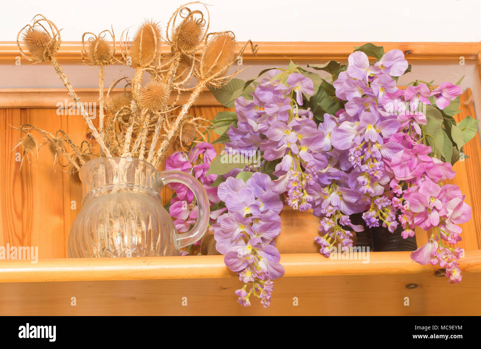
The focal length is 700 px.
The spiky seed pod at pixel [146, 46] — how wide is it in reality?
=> Roughly 41 mm.
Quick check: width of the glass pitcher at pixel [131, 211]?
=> Roughly 175 mm.
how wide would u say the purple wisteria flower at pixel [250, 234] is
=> Roughly 84 mm.
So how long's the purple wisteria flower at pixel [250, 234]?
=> Roughly 162 mm.
